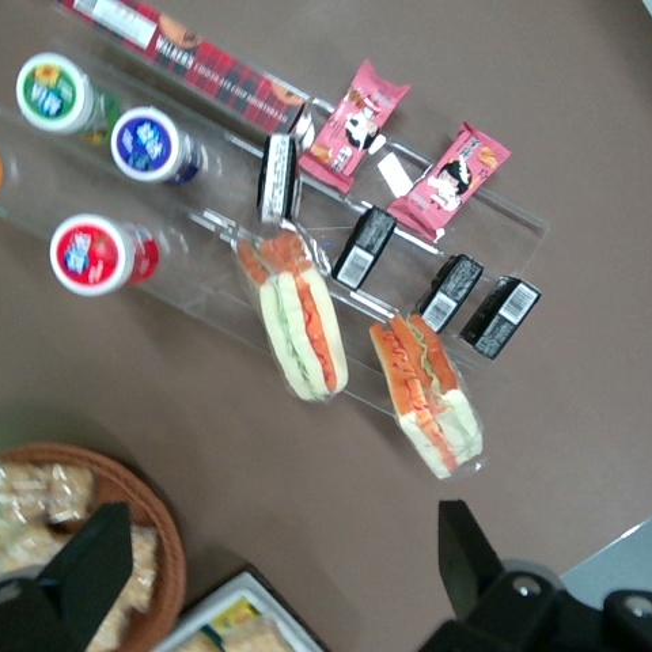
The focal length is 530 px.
Measuring in pixels up from the bottom edge of the photo, is the sandwich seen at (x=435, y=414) at a greater height than the pink snack packet seen at (x=357, y=121)? -> no
Could the gripper sweep through the whole left half of the photo and hit the sandwich? -> no
